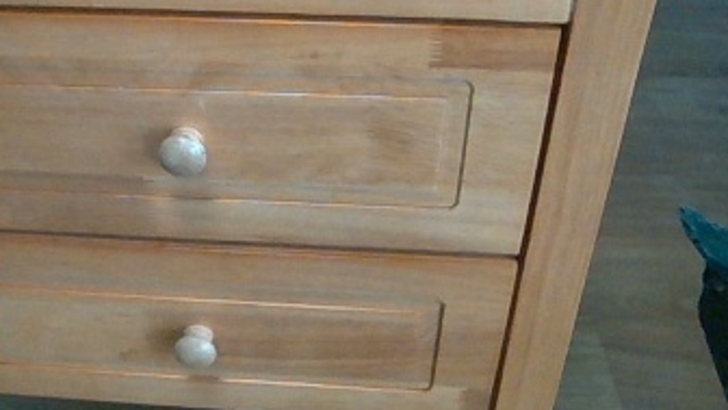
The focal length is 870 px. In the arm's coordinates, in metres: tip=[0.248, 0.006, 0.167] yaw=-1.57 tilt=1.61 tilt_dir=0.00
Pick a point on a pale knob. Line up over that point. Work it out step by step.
Pale knob: pixel (183, 155)
Where the gripper would land: below the image
Offset right in the image ~ -0.052 m
Offset up in the image ~ 0.293 m
Image right, in the arm's axes = (cos(yaw), sin(yaw)) = (cos(-1.57), sin(-1.57)) = (0.001, -1.000)
Image up, in the arm's axes = (-sin(yaw), cos(yaw)) = (1.000, 0.001)
Move = offset right * image right + offset up * image up = -0.052 * (0.001, -1.000) + 0.293 * (1.000, 0.001) = (0.293, 0.052) m
New position = tip + move = (0.248, 0.006) + (0.293, 0.052) = (0.541, 0.058) m
Length of the move = sqrt(0.293**2 + 0.052**2) = 0.298 m
Lined up already (within 0.02 m)? 0.298 >= 0.02, so no
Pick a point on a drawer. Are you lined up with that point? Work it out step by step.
Drawer: pixel (44, 122)
Where the gripper would land: below the image
Offset right in the image ~ -0.128 m
Offset up in the image ~ 0.318 m
Image right, in the arm's axes = (cos(yaw), sin(yaw)) = (cos(-1.57), sin(-1.57)) = (0.001, -1.000)
Image up, in the arm's axes = (-sin(yaw), cos(yaw)) = (1.000, 0.001)
Move = offset right * image right + offset up * image up = -0.128 * (0.001, -1.000) + 0.318 * (1.000, 0.001) = (0.318, 0.128) m
New position = tip + move = (0.248, 0.006) + (0.318, 0.128) = (0.566, 0.134) m
Length of the move = sqrt(0.318**2 + 0.128**2) = 0.343 m
Lined up (within 0.02 m)? 0.343 >= 0.02, so no
